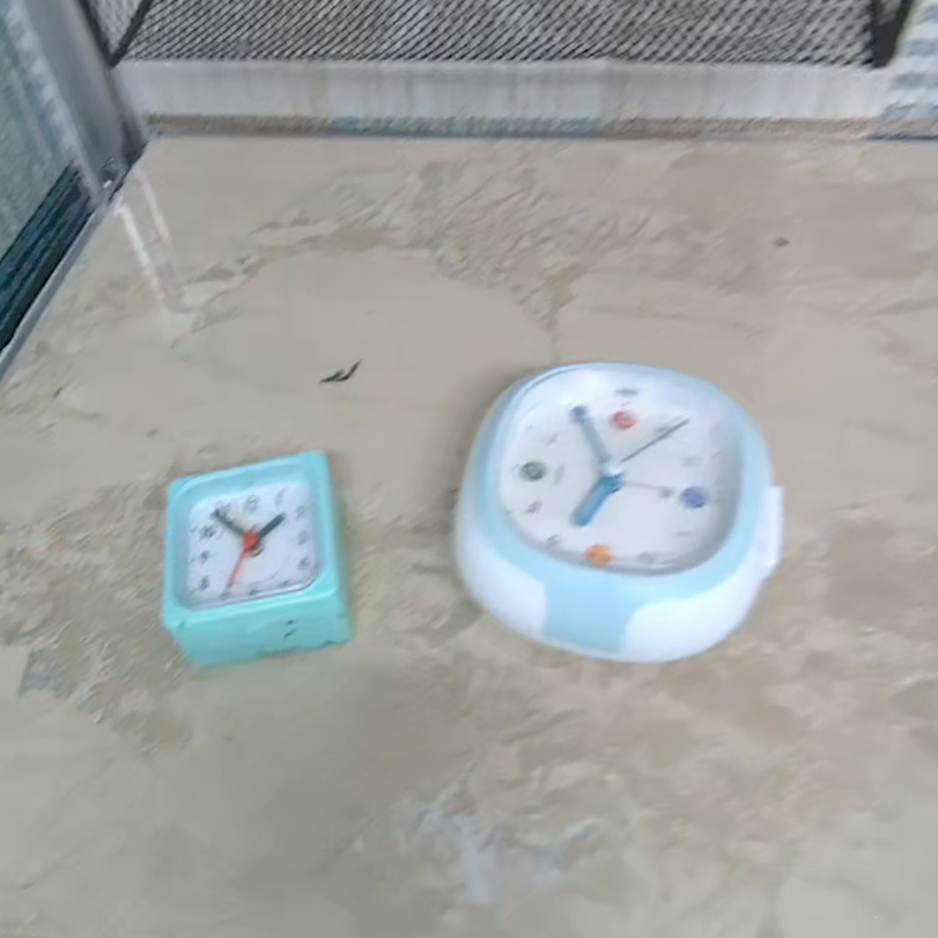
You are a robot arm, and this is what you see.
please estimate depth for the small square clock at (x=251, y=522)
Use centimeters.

about 26.5 centimeters

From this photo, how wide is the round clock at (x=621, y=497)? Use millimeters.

about 100 millimeters

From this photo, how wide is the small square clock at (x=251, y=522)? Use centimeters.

about 6.0 centimeters

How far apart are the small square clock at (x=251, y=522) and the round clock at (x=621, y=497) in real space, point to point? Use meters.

about 0.121 meters

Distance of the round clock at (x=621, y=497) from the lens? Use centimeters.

about 24.5 centimeters

